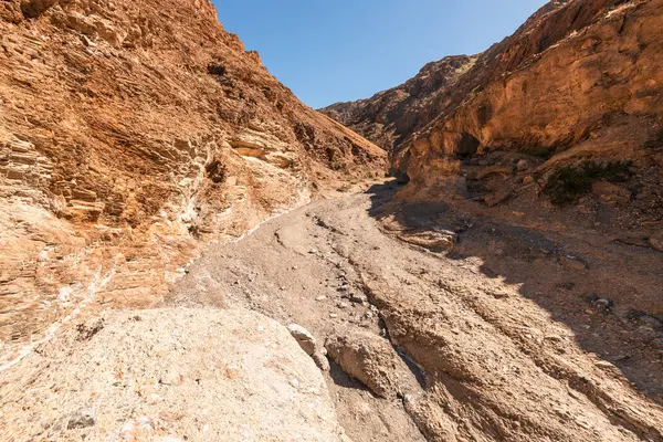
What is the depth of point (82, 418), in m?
2.84
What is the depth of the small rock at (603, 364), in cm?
426.0
